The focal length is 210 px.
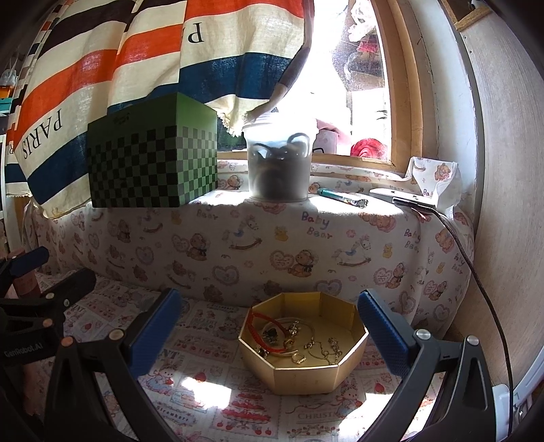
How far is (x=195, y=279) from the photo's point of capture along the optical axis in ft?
0.890

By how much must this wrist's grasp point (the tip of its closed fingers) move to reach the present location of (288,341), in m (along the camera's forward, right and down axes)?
(0.069, 0.017, 0.082)

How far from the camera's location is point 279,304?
9.62 inches

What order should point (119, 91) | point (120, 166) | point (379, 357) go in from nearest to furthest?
point (379, 357)
point (120, 166)
point (119, 91)

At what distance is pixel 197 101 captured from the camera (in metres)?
0.239

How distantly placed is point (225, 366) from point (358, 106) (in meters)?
0.540

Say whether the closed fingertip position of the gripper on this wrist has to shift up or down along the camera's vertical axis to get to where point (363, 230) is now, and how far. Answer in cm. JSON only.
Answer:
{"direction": "up", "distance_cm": 3.6}

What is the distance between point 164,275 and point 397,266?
0.328 m

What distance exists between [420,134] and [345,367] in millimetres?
389

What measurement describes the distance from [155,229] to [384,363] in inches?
12.92

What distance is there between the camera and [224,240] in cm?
24.8

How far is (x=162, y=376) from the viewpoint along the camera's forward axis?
14.6cm

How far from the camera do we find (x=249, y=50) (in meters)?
0.187

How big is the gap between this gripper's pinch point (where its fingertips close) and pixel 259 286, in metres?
0.138

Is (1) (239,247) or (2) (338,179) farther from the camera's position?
(2) (338,179)

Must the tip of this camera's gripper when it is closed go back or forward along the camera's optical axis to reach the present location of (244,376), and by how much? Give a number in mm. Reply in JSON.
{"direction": "forward", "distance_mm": 33}

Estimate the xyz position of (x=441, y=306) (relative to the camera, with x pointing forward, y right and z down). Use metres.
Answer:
(0.239, 0.281, 0.127)

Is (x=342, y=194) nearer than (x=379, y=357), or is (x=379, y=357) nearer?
(x=379, y=357)

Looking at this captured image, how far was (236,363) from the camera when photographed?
0.179 m

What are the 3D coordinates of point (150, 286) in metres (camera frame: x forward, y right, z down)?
(0.288, -0.194, 0.092)

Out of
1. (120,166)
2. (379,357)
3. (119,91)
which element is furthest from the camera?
(119,91)

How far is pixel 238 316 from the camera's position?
0.252 m

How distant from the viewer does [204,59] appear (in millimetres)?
205

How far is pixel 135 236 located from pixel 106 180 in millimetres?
95

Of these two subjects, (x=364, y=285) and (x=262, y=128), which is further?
(x=364, y=285)

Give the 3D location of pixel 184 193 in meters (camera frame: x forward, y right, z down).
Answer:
(0.227, -0.101, -0.042)

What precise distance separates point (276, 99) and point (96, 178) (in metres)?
0.269
